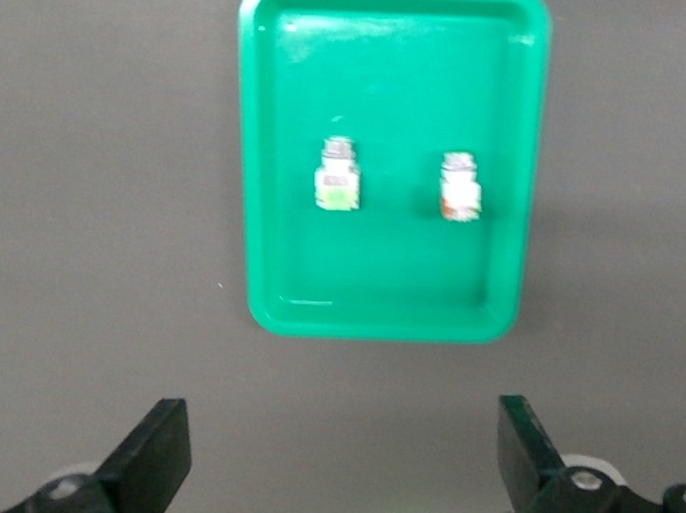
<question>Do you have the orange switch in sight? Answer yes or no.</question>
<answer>no</answer>
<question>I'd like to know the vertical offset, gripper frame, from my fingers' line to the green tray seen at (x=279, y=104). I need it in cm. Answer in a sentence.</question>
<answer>Relative to where the jaws point in the wrist view, the green tray seen at (x=279, y=104) is 15.2 centimeters up.</answer>
